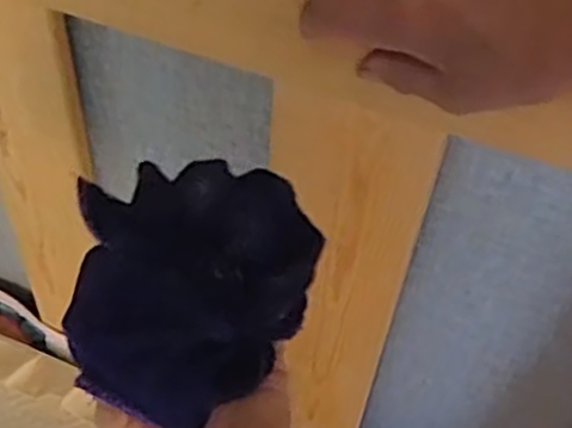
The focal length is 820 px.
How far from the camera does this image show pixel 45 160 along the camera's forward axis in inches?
23.93

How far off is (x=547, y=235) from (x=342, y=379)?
0.230 m

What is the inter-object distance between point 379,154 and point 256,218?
14.8 centimetres

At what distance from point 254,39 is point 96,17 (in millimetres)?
103

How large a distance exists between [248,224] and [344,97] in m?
0.131

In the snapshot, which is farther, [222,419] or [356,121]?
[356,121]

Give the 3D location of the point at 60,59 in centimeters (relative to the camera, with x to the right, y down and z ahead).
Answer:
(-14.5, -10.0, 52.1)

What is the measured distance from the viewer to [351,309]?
0.584 metres

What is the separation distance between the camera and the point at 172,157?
59.1 centimetres

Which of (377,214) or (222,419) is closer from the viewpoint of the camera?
(222,419)

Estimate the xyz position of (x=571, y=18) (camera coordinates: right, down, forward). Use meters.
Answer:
(0.102, -0.070, 0.321)

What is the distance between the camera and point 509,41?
334 millimetres

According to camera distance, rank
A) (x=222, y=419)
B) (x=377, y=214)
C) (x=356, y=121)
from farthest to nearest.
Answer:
(x=377, y=214) > (x=356, y=121) > (x=222, y=419)

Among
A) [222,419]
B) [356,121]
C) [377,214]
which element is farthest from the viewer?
[377,214]

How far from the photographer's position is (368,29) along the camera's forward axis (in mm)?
357

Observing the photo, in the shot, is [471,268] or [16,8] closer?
[16,8]

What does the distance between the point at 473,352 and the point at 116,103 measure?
31.6 cm

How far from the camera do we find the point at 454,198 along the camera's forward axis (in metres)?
0.512

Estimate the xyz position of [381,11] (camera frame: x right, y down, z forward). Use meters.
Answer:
(0.038, -0.082, 0.349)

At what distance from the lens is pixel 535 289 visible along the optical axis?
538mm

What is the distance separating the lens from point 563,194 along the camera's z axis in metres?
0.477

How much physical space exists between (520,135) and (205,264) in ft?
0.580

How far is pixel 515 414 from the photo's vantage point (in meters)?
0.656
